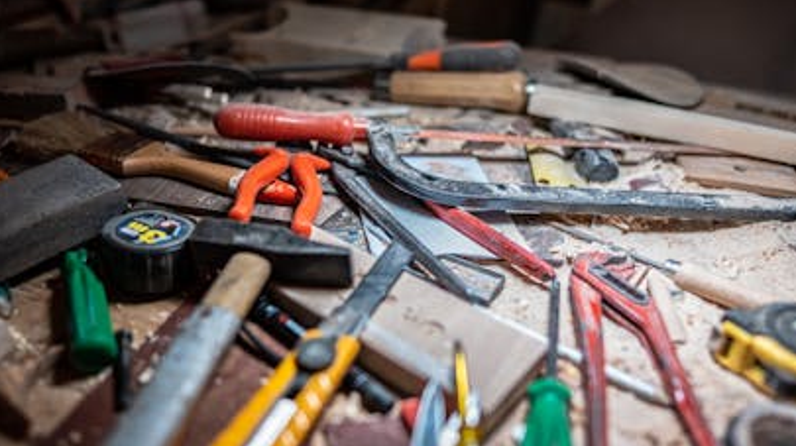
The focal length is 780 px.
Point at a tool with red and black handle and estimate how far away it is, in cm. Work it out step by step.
Location: (417, 61)
Edge pixels: (250, 69), (519, 54)
Apparent span = √((519 − 250)² + (69 − 54)²) = 269 px
Real span ≈ 24.9 cm
Distance = focal length × real span / apparent span = 780 × 24.9 / 269 = 72.2 cm
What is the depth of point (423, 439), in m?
0.401
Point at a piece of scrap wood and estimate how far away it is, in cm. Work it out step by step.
Location: (429, 336)
Edge pixels: (276, 285), (531, 376)
Apparent span = √((531 − 276)² + (376 − 285)²) = 271 px
Real span ≈ 15.0 cm
Distance = focal length × real span / apparent span = 780 × 15.0 / 271 = 43.2 cm
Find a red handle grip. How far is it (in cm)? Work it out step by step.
Location: (285, 124)
Edge pixels: (215, 120), (362, 130)
Apparent span = √((362 − 215)² + (130 − 120)²) = 147 px
Real span ≈ 11.3 cm
Distance = focal length × real span / apparent span = 780 × 11.3 / 147 = 60.0 cm
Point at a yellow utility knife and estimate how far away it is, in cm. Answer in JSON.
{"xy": [270, 421], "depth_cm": 39.7}
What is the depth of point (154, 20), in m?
0.851
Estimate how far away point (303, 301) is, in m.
0.457
